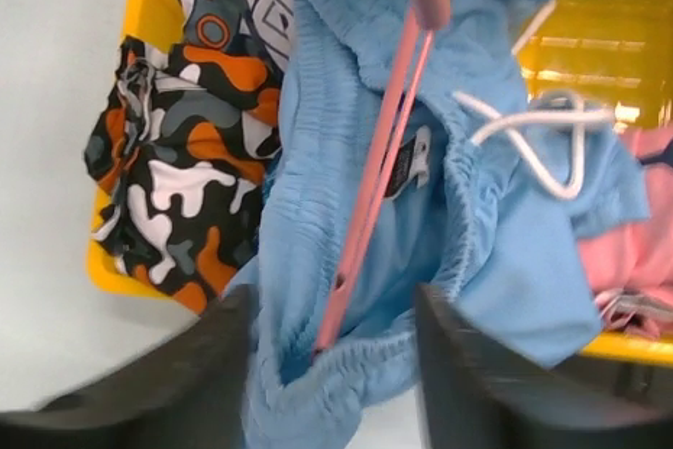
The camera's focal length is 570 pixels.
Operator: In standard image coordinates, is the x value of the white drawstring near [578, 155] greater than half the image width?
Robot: yes
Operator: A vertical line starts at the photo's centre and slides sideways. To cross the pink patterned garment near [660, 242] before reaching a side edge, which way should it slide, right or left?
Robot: right
